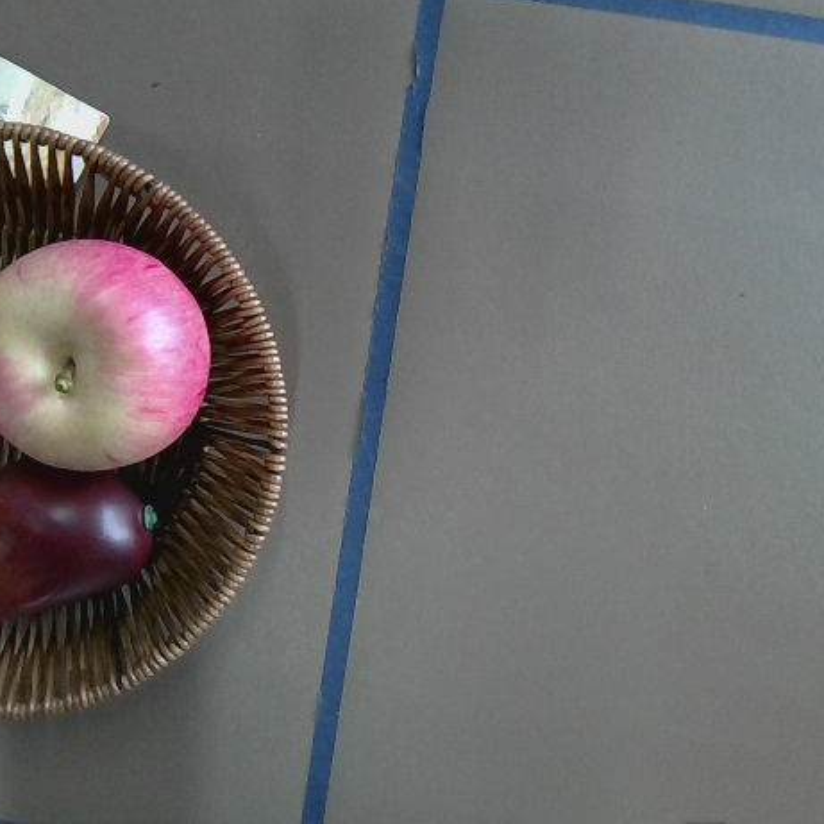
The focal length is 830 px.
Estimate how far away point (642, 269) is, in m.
0.351
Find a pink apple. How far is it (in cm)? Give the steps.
Location: (90, 354)
Edges: (67, 242), (112, 466)
Apparent span = sqrt((112 - 67)^2 + (466 - 242)^2) = 228 px
Physical span ≈ 7.7 cm
Distance = focal length * physical span / apparent span = 830 * 7.7 / 228 = 28.0 cm
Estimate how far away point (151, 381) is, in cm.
27.3
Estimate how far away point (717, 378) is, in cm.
35.5
